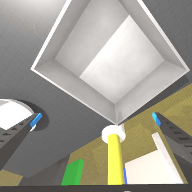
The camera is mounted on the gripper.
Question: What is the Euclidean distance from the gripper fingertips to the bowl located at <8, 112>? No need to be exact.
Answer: Approx. 389 mm.

